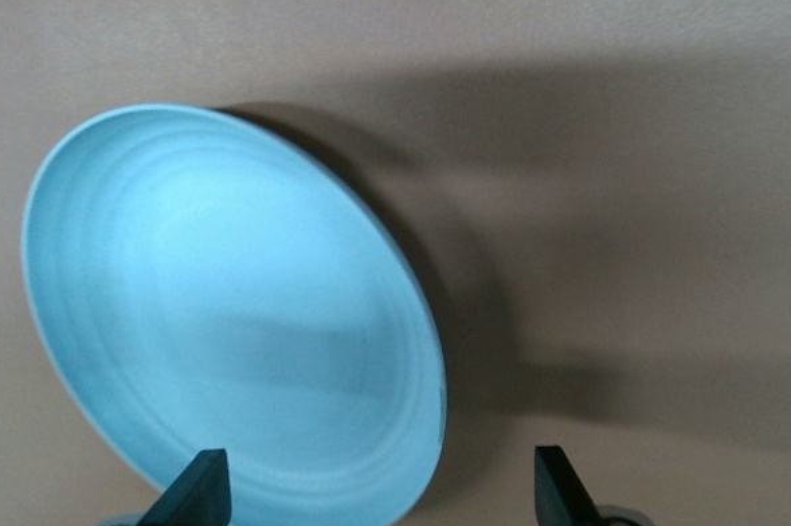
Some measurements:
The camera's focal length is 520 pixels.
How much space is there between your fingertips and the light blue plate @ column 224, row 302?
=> Roughly 11.0 cm
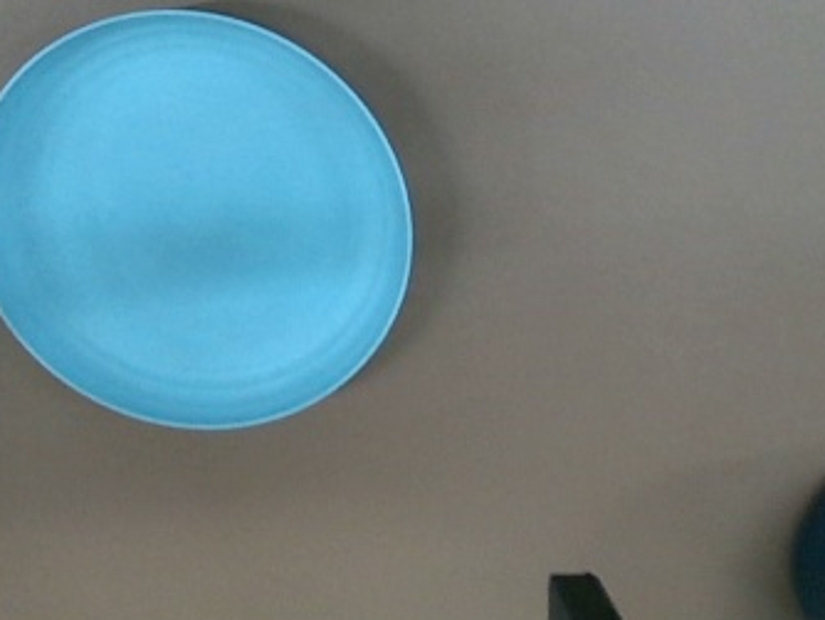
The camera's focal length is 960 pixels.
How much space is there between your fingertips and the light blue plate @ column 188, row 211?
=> Roughly 29.5 cm
